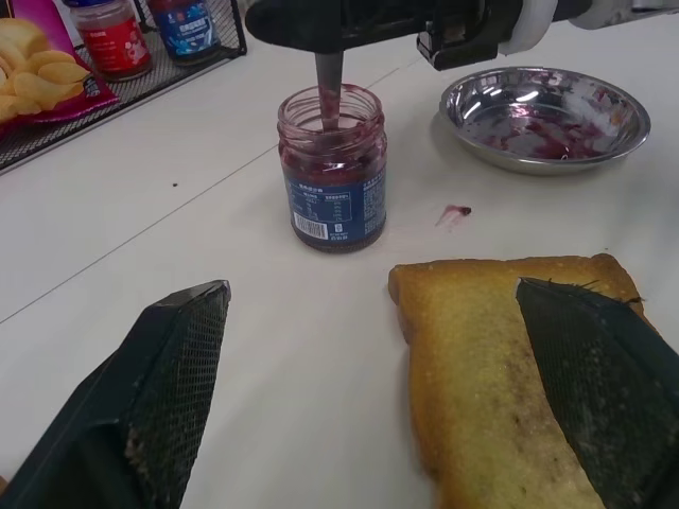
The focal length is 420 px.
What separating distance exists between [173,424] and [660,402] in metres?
0.073

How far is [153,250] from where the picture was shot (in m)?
0.261

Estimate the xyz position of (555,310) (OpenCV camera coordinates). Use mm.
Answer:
(44, 10, 84)

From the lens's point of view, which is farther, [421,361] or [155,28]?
[155,28]

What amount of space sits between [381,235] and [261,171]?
0.111 m

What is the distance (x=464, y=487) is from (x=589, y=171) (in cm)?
24.0

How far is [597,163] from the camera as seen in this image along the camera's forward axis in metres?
0.260

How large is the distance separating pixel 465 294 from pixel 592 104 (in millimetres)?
228

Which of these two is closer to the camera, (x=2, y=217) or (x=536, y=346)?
(x=536, y=346)

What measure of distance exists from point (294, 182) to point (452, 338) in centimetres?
10.7

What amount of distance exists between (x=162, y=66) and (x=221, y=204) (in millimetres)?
263

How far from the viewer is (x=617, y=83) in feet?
1.201

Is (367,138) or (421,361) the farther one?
(367,138)

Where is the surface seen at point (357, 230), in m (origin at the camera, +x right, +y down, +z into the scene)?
(0.010, -0.017, 0.233)

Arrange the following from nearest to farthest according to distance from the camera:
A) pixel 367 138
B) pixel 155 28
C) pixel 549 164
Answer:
1. pixel 367 138
2. pixel 549 164
3. pixel 155 28

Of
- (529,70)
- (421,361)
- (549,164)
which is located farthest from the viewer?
(529,70)

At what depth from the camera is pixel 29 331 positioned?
0.225 m

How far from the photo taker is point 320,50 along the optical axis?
0.168 meters

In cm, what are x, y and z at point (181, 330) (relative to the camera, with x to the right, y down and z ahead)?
(-2.7, 1.2, 7.2)

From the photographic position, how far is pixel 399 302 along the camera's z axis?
20.0cm

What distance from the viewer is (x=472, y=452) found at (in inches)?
5.81

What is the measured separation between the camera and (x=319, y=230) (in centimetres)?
23.1

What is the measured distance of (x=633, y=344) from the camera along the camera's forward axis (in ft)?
0.211
